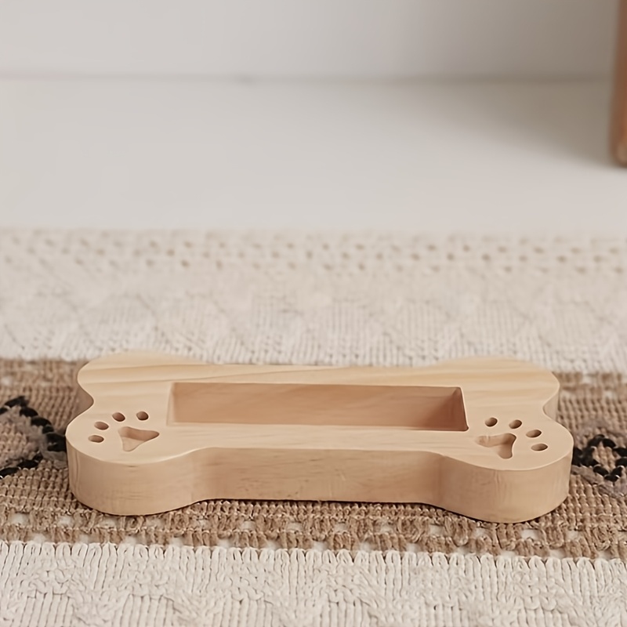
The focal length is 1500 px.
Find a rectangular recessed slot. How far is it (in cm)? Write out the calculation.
Pixel: (320, 405)
Opposite edges: (172, 400), (463, 407)
Size in the image = √((463 - 172)² + (407 - 400)²) = 291 px
Actual size ≈ 10.5 cm
Distance from the camera = focal length × actual size / size in the image = 1500 × 10.5 / 291 = 54.1 cm
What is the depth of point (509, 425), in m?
0.516
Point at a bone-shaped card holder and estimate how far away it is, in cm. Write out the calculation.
Pixel: (317, 436)
Opposite edges: (67, 432), (572, 443)
Size in the image = √((572 - 67)² + (443 - 432)²) = 505 px
Actual size ≈ 17.3 cm
Distance from the camera = focal length × actual size / size in the image = 1500 × 17.3 / 505 = 51.4 cm
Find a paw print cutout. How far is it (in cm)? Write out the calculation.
Pixel: (124, 430)
Opposite edges: (90, 435), (158, 432)
Size in the image = √((158 - 90)² + (435 - 432)²) = 68 px
Actual size ≈ 2.4 cm
Distance from the camera = focal length × actual size / size in the image = 1500 × 2.4 / 68 = 52.9 cm
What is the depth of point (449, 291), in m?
0.670
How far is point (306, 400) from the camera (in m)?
0.539
